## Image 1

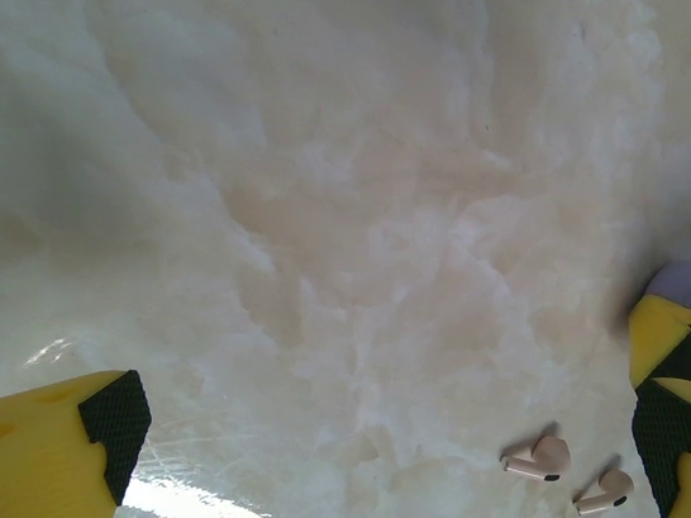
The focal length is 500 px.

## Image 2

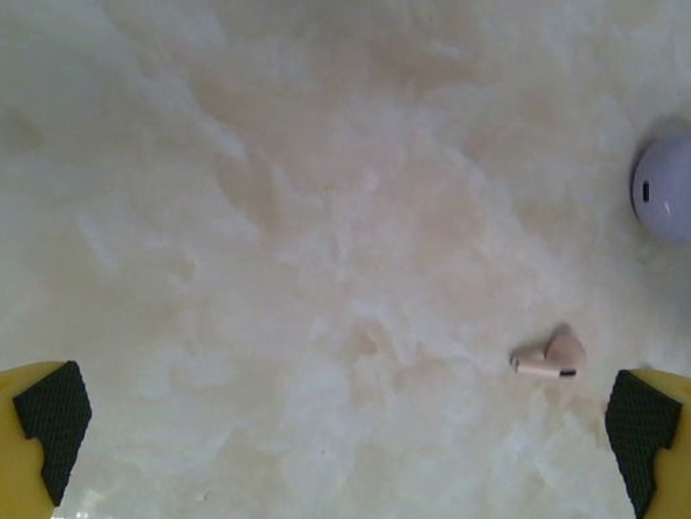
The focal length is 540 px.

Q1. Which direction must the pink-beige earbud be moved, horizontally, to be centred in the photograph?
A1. left

